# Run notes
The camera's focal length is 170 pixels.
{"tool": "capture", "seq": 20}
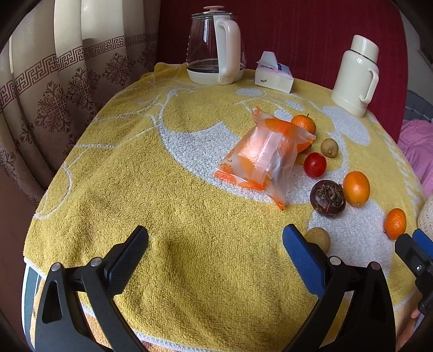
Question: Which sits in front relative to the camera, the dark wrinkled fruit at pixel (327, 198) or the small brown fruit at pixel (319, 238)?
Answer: The small brown fruit.

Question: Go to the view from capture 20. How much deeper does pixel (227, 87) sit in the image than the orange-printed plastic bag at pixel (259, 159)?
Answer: Approximately 19.5 cm.

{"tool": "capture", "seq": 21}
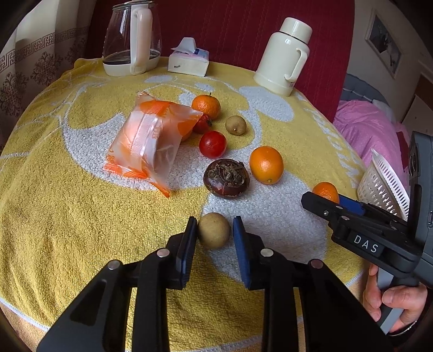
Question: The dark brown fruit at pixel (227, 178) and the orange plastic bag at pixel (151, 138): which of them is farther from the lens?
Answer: The dark brown fruit.

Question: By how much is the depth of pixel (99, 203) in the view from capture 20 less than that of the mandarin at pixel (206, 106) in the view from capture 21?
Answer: 6.4 cm.

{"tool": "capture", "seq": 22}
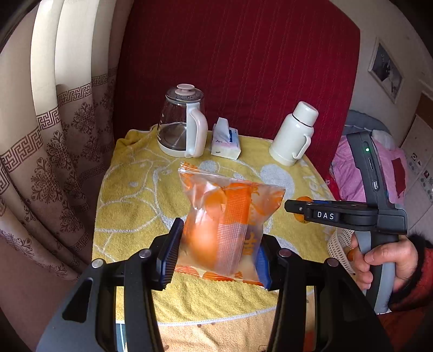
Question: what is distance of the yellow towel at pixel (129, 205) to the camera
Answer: Approximately 35.1 cm.

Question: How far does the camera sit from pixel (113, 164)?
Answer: Approximately 38.9 cm.

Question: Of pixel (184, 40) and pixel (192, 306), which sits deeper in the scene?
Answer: Pixel (184, 40).

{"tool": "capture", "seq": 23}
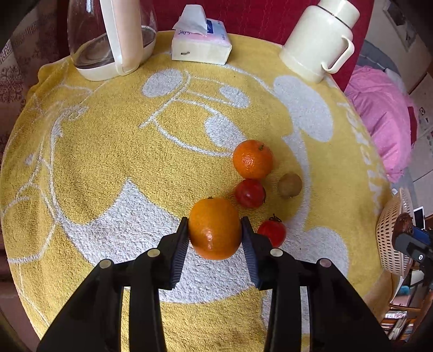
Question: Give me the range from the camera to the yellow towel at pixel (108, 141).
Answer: Approximately 15.1 cm.

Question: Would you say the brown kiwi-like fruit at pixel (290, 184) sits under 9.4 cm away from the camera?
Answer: Nope.

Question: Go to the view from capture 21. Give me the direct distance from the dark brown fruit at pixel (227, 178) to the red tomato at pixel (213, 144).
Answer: Approximately 4.5 cm.

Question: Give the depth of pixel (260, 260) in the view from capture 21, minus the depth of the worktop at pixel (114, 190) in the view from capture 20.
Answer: -8.0 cm.

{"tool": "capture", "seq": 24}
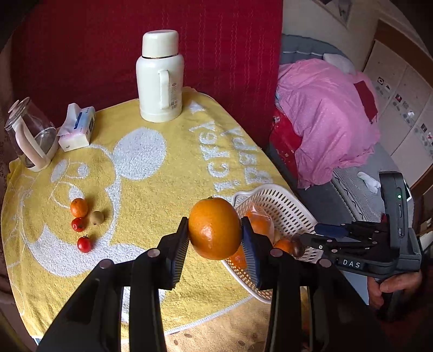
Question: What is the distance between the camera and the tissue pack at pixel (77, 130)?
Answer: Approximately 30.7 cm.

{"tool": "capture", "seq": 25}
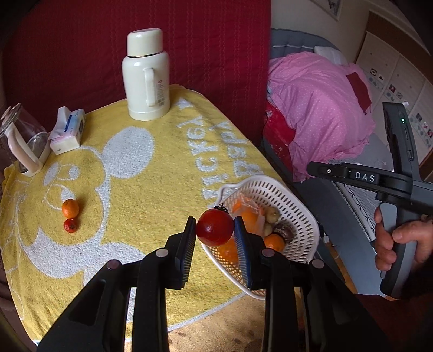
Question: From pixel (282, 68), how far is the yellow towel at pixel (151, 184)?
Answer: Approximately 139.0 cm.

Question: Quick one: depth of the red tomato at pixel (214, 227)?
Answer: Approximately 11.4 cm.

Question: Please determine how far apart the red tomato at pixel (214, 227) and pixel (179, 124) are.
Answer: Approximately 35.8 cm.

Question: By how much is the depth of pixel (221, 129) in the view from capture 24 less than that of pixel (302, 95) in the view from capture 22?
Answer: 50.6 cm.

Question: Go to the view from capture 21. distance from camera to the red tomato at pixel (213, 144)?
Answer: Approximately 16.8 cm.

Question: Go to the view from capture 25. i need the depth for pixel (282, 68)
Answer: Approximately 107.9 cm.

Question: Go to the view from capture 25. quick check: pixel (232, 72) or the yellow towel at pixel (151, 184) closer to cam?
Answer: The yellow towel at pixel (151, 184).

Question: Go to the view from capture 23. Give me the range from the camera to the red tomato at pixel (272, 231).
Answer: Approximately 13.5 cm.

